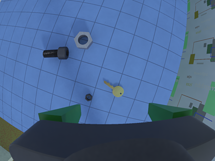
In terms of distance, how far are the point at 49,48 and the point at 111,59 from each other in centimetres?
16.7

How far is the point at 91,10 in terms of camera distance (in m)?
0.25

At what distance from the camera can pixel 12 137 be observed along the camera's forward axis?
1.04 meters

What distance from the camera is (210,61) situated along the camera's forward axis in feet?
1.39

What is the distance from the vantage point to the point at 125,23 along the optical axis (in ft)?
0.83

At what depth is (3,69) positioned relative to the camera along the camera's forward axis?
25.3cm

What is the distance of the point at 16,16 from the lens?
0.768ft

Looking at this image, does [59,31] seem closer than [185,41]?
Yes

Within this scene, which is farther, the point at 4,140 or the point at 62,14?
the point at 4,140

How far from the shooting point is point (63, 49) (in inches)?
8.97

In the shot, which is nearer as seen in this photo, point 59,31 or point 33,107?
point 59,31

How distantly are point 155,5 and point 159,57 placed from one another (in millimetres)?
160

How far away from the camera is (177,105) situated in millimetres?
633

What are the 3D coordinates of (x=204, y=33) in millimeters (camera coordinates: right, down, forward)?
(636, -305, 478)

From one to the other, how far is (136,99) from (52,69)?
23.2cm

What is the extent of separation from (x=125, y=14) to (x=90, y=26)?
0.10m

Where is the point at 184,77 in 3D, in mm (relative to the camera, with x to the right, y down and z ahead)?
(536, -20, 637)
